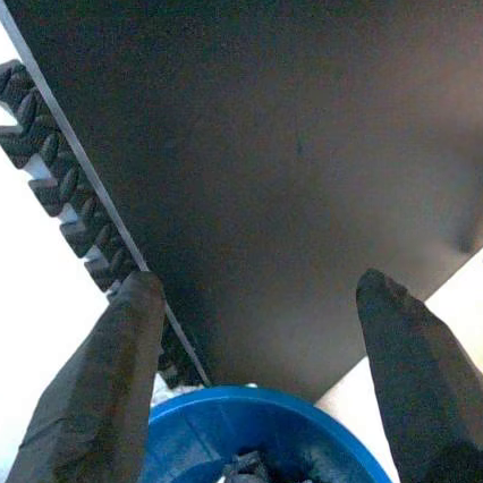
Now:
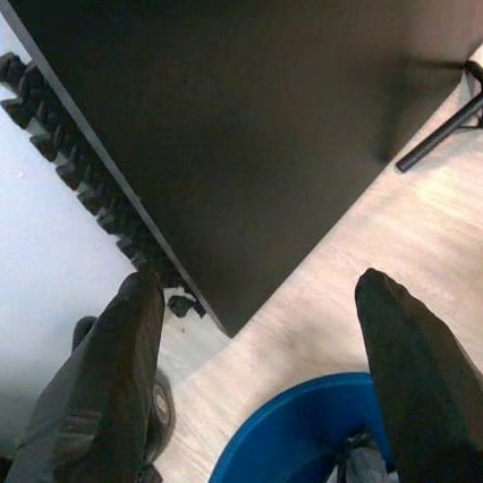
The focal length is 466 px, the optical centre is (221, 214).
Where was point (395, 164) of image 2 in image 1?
out of view
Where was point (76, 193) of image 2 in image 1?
[84, 257]
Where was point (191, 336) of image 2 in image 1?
hidden
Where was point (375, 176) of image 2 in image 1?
[456, 270]
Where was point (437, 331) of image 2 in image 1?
on the gripper
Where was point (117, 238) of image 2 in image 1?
hidden
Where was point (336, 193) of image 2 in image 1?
[411, 289]
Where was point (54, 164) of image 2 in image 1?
[59, 220]
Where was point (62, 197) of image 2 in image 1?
[65, 262]
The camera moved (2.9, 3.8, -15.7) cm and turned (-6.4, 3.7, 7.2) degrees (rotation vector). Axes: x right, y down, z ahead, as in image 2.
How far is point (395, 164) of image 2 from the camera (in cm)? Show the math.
Same point in image 1: out of view, so can't triangulate
Depth ≈ 96.2 cm
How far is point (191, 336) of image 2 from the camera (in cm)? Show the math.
Same point in image 1: hidden, so can't triangulate
Depth ≈ 86.0 cm
